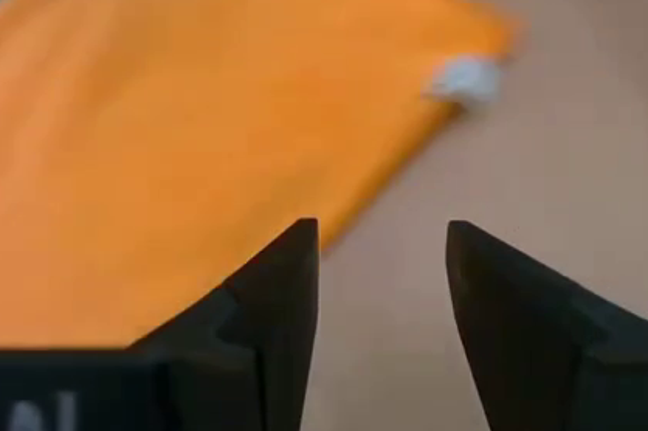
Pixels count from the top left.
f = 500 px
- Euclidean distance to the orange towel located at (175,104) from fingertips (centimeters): 14.2
